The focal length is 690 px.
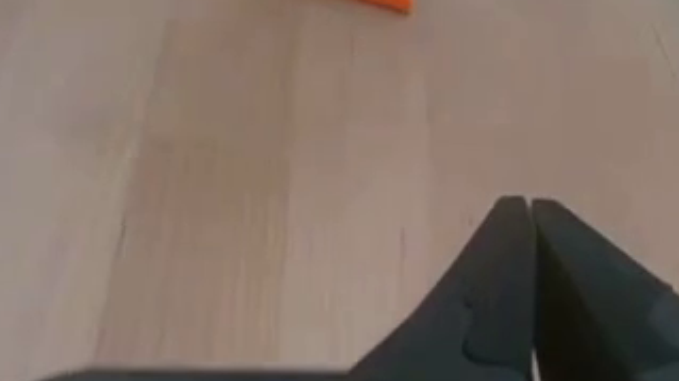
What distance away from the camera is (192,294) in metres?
0.208

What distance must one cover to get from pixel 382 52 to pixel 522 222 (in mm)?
186

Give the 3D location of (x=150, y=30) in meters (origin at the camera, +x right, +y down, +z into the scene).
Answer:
(-0.067, -0.058, 0.261)

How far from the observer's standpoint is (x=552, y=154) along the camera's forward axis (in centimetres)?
25.3

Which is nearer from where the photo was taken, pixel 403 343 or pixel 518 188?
pixel 403 343

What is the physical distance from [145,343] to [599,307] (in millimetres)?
153

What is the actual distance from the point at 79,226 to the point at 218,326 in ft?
0.166

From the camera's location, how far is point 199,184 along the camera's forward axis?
22.8 cm

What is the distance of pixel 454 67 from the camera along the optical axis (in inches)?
10.68

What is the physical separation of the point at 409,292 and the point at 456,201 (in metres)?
0.039

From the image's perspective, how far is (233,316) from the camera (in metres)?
0.206

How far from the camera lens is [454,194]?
0.237 m

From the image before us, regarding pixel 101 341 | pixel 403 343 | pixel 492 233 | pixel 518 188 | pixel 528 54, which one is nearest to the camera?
pixel 403 343

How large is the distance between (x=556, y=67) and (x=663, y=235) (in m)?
0.084

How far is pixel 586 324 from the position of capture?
6.7 cm

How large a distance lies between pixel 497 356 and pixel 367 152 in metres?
0.183

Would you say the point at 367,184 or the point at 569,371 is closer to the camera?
the point at 569,371

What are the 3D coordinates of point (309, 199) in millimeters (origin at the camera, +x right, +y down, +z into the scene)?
(-9, 2, 230)

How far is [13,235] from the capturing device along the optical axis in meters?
0.212

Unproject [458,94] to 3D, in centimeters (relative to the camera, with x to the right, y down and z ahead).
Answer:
(4.7, -3.7, 26.4)

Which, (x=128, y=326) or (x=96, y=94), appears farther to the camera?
(x=96, y=94)

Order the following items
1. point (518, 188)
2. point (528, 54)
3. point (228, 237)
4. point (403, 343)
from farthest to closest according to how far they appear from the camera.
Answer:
point (528, 54)
point (518, 188)
point (228, 237)
point (403, 343)

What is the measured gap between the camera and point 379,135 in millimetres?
247
